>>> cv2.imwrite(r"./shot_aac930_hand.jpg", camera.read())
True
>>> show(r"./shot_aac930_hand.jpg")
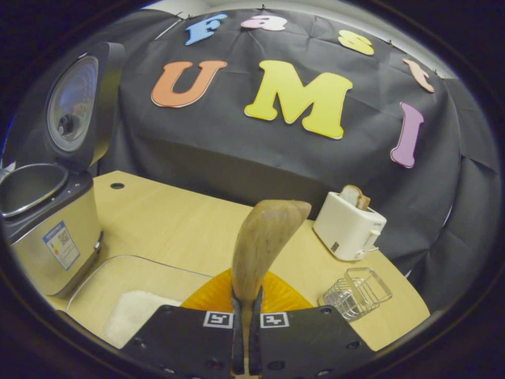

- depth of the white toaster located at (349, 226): 397 millimetres
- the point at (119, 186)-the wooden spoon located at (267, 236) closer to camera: The wooden spoon located at (267, 236)
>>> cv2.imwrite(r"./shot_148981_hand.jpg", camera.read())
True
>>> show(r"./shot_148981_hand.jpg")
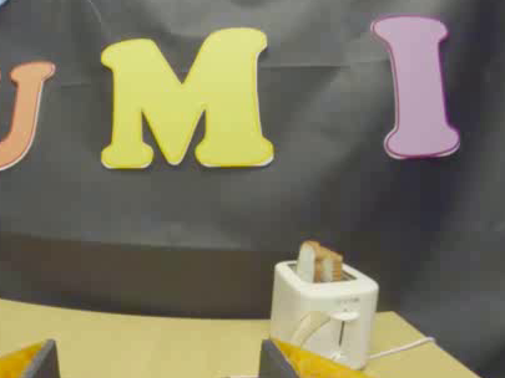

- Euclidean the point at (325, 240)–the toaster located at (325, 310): 256 millimetres
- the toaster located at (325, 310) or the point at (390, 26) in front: The toaster located at (325, 310)
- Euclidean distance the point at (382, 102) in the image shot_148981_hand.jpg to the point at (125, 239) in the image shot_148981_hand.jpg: 588 millimetres
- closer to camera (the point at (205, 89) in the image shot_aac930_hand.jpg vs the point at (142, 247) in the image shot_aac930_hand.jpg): The point at (142, 247) in the image shot_aac930_hand.jpg
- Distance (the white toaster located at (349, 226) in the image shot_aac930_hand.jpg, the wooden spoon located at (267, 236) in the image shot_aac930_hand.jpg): 407 millimetres
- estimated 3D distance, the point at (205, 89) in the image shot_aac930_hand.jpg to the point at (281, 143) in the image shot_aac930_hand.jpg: 399 millimetres
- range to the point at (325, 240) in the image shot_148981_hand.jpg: 767 millimetres
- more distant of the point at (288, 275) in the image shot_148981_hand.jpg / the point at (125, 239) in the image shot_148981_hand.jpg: The point at (125, 239) in the image shot_148981_hand.jpg
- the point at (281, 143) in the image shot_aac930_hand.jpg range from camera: 575 millimetres
